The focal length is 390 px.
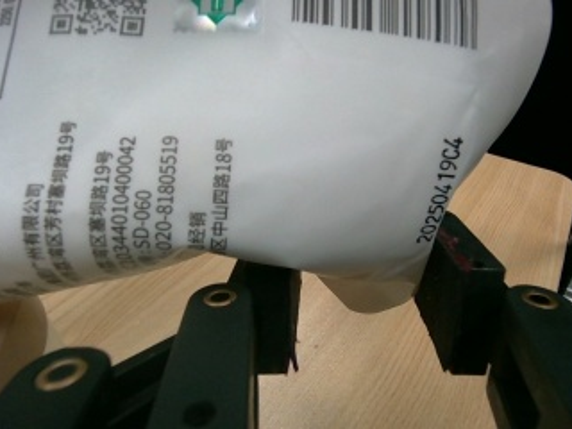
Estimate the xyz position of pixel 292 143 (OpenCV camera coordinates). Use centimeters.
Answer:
(0.1, -1.1, 6.1)

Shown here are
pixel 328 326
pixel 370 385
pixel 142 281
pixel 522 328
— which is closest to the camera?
pixel 522 328

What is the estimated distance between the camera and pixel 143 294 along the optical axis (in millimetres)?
221

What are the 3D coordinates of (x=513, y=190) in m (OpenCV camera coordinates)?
(0.185, -0.020, 0.299)

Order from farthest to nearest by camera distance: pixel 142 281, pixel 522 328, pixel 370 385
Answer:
pixel 142 281, pixel 370 385, pixel 522 328

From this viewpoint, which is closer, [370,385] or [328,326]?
[370,385]

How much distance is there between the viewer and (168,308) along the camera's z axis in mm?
213

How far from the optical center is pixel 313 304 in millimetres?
212

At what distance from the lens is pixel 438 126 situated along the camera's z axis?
0.208ft

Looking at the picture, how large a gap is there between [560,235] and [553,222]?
14mm

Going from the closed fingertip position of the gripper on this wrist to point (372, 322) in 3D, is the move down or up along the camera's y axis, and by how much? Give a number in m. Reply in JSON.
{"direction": "down", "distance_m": 0.049}

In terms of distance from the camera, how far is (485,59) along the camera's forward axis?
62 millimetres

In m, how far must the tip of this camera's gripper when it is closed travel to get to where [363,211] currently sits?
0.05

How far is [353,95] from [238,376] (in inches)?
1.79

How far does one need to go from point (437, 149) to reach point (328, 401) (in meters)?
0.14

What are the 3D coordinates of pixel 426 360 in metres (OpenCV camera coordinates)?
(0.068, 0.070, 0.181)

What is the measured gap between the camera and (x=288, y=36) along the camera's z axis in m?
0.06

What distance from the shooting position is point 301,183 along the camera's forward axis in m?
0.06

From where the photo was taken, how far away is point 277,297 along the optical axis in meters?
0.07

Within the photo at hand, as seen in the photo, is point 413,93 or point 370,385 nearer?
point 413,93

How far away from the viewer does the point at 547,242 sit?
0.25 m

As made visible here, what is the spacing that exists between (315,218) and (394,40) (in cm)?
3.2

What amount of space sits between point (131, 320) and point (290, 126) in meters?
0.18

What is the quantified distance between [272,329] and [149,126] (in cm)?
4.3

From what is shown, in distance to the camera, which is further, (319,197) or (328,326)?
(328,326)

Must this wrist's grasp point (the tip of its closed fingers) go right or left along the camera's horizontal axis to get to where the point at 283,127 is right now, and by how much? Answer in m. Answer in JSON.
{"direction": "left", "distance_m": 0.020}

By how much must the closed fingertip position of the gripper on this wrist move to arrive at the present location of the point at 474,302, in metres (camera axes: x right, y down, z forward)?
(0.016, 0.009, -0.042)
